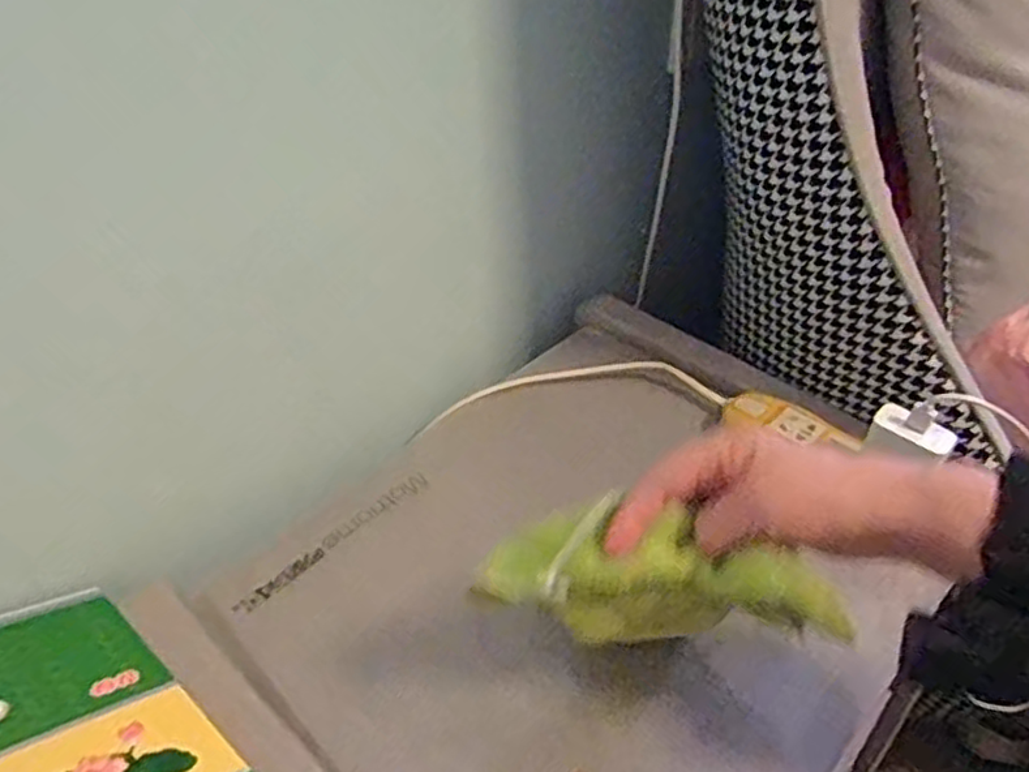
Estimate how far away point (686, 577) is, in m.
0.37
